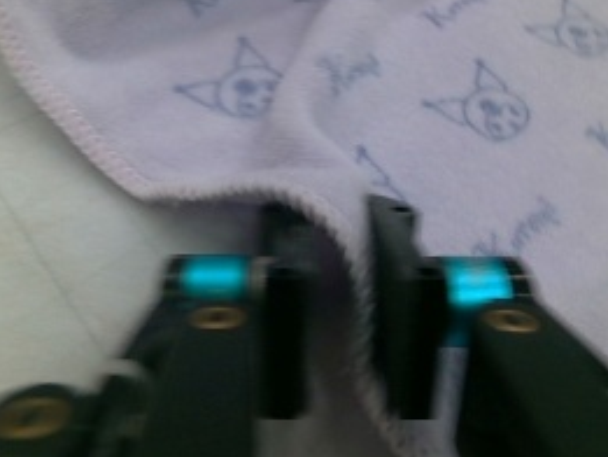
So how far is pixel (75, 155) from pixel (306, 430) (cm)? 7.5cm
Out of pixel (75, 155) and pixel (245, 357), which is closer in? Pixel (245, 357)
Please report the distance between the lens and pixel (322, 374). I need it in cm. 8.9cm
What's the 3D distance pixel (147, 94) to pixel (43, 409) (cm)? 7.9cm
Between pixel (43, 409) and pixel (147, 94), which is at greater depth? Pixel (147, 94)
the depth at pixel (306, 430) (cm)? 9.8cm
